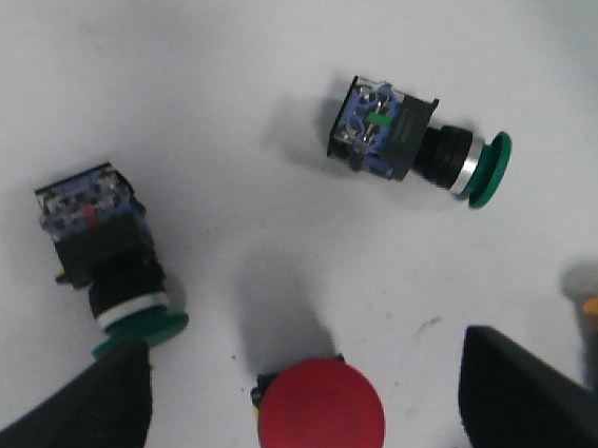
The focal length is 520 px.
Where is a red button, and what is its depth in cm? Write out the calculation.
Location: (322, 413)
Opposite edges: (258, 423), (384, 423)
Apparent span = 384 - 258 = 126 px
True span: about 3.5 cm
Distance from the camera = focal length * true span / apparent span = 520 * 3.5 / 126 = 14.4 cm
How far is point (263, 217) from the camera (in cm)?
24.9
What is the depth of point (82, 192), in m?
0.22
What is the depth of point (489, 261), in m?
0.25
